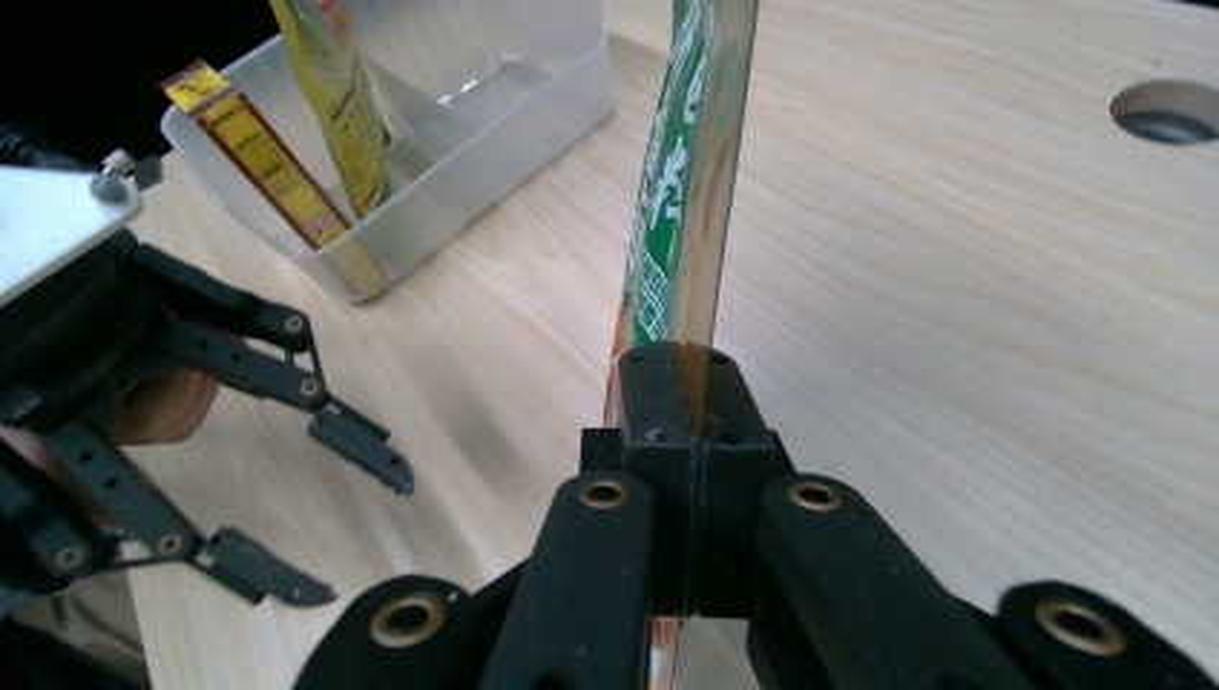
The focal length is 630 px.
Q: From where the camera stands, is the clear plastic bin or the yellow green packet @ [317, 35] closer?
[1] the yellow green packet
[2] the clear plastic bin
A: 1
